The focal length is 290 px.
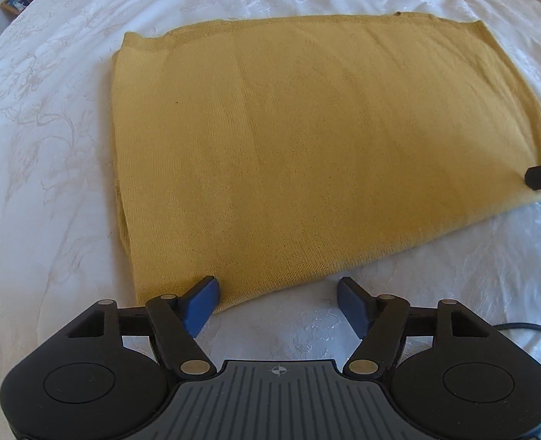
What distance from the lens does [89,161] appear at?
0.167m

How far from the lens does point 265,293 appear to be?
5.44 inches

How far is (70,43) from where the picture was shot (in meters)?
0.244

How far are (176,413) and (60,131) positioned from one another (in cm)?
23.4

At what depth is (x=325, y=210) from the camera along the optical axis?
0.150 metres

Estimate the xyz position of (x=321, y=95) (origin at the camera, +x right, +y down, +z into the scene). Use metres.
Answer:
(0.034, -0.085, 0.178)

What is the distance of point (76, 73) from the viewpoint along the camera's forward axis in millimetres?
211

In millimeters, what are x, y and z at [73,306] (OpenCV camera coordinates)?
(-115, 50, 130)

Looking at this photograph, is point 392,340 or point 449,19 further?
point 449,19

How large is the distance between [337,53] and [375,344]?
0.693 feet

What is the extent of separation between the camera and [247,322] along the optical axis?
134 mm

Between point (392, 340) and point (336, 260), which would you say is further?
point (336, 260)

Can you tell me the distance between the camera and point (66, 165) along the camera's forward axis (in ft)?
0.545

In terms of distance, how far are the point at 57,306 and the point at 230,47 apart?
0.748 feet

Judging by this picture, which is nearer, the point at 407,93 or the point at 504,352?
the point at 504,352

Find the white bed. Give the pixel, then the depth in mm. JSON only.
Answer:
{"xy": [53, 192], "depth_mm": 158}

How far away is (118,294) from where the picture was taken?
0.442 feet
